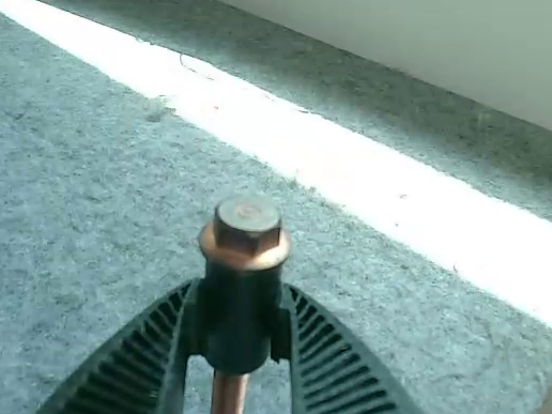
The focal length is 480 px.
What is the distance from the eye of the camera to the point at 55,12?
1.544 ft

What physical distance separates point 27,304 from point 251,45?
1.084 ft

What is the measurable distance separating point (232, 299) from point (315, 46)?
0.42 metres

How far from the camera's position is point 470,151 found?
1.243ft

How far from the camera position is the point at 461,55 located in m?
0.43

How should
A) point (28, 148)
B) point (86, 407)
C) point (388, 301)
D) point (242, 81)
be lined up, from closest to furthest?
point (86, 407) → point (388, 301) → point (28, 148) → point (242, 81)

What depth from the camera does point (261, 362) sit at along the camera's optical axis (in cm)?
12.0

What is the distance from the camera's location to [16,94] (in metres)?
0.36

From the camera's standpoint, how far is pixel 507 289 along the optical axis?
0.28m

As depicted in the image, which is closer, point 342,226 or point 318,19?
point 342,226

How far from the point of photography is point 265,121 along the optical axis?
0.37 metres

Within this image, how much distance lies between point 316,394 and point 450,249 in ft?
0.75

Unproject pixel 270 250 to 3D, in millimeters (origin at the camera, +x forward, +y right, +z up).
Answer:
(103, -1, -9)

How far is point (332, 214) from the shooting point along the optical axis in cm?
30.5

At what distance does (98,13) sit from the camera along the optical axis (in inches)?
18.94

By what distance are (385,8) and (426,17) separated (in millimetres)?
39

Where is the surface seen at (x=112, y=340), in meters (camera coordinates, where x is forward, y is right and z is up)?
(0.096, -0.033, -0.027)

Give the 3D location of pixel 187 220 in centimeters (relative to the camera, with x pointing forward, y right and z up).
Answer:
(28.4, -5.2, -0.8)

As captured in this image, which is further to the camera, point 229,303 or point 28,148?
point 28,148

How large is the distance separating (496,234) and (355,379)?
25.3 cm

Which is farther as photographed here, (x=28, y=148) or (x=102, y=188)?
(x=28, y=148)

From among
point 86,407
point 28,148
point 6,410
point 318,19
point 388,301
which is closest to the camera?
point 86,407

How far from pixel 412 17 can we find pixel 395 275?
274 mm
